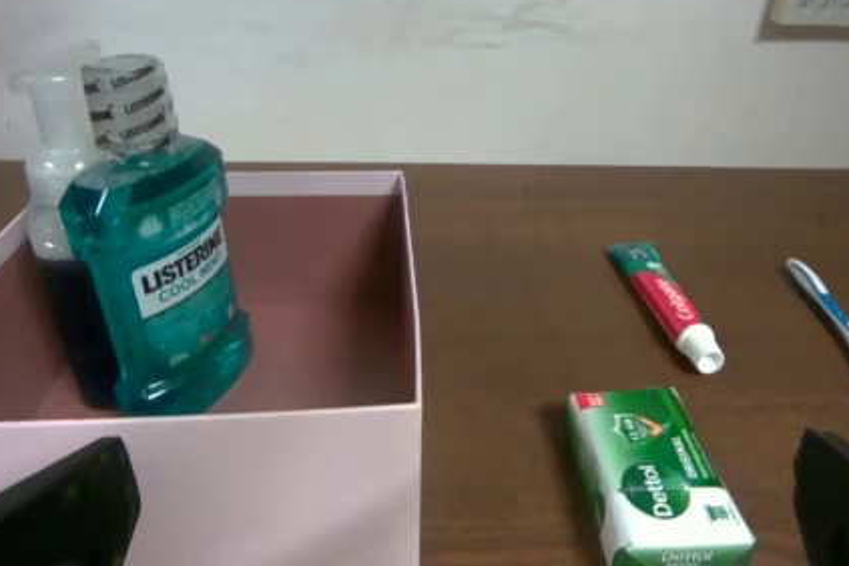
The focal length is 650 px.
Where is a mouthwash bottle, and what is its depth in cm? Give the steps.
Location: (143, 203)
Edges: (72, 247), (221, 223)
Apparent size = √((221 - 72)² + (247 - 223)²) = 151 px
Actual size ≈ 6.1 cm
Distance from the camera = focal length × actual size / apparent size = 650 × 6.1 / 151 = 26.3 cm
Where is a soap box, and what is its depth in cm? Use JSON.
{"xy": [669, 520], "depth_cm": 25.5}
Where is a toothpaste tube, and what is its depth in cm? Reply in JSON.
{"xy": [635, 255], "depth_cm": 46.3}
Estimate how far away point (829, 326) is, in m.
0.42
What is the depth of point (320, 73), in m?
0.58
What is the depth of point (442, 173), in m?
0.61
